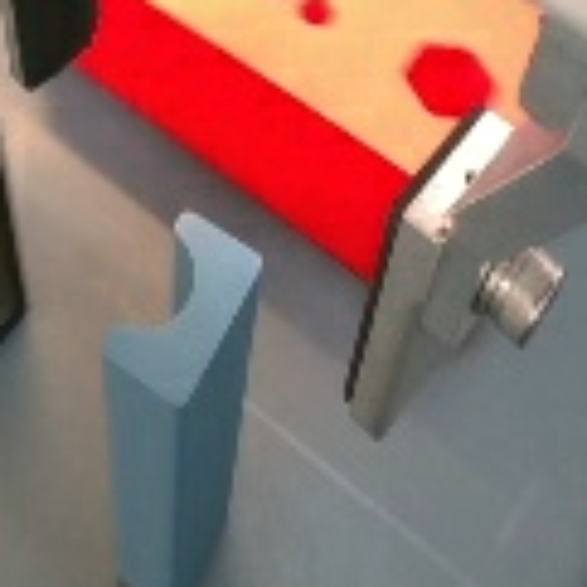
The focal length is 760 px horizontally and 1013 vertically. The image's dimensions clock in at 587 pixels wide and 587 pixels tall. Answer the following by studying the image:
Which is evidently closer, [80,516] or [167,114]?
[80,516]

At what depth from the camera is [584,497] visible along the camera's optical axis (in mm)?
285

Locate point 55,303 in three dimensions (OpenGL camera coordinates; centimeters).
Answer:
(-9.4, -0.3, -29.0)

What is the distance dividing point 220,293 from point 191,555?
7.9 centimetres

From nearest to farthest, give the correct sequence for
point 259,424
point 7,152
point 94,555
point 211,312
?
point 211,312 → point 94,555 → point 259,424 → point 7,152

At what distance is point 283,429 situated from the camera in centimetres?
27.9

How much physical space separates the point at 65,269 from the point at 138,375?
148mm

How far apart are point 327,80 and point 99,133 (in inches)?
4.25

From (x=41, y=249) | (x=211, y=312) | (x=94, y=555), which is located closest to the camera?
(x=211, y=312)

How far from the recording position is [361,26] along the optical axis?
313 mm

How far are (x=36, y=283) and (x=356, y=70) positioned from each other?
140 millimetres

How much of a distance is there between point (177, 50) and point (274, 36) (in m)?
0.040

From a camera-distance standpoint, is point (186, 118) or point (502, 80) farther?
point (186, 118)

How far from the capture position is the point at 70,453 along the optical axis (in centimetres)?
26.1

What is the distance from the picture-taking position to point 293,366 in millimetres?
293

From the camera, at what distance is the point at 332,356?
0.298 meters

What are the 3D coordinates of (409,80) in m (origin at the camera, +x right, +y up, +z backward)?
(0.044, 0.063, -0.312)

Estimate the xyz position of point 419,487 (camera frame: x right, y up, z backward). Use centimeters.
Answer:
(4.4, -5.2, -27.7)

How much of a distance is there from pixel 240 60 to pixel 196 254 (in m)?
0.129

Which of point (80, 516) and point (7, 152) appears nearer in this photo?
point (80, 516)

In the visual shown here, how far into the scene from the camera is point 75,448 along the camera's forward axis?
0.262m

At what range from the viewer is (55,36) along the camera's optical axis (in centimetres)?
13.6

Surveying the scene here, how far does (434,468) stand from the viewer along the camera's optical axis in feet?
0.924
